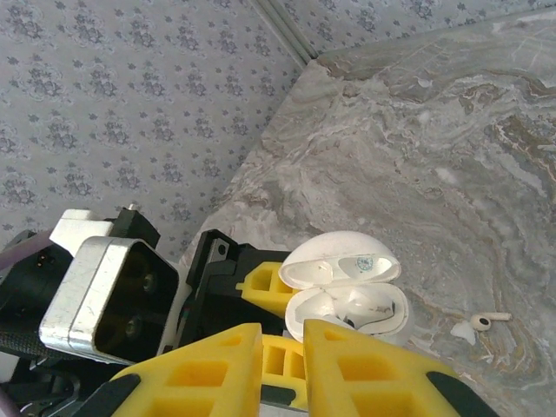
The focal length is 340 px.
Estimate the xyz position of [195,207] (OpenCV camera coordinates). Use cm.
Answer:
(-18.4, -0.4, 75.1)

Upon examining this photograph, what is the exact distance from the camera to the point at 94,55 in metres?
0.58

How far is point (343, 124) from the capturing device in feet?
1.88

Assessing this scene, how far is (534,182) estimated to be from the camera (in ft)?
1.08

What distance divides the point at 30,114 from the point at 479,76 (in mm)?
677

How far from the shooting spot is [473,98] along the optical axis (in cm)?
42.8

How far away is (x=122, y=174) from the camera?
64.9 cm

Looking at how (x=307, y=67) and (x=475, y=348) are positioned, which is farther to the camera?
(x=307, y=67)

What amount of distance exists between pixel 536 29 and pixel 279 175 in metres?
0.41

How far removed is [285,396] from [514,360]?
0.24 meters

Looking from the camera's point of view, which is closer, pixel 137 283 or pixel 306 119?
pixel 137 283

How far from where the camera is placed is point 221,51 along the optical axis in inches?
27.93

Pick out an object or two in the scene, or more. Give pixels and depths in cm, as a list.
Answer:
- loose earbud (482, 323): 29.0 cm

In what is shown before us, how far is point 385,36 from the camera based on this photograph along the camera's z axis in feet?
2.11

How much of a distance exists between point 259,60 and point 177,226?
1.357 ft

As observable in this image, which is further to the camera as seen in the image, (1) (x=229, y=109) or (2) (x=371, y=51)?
(1) (x=229, y=109)

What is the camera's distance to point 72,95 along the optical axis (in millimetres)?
575

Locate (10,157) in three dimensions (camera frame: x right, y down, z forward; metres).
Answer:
(-0.435, -0.083, 0.544)
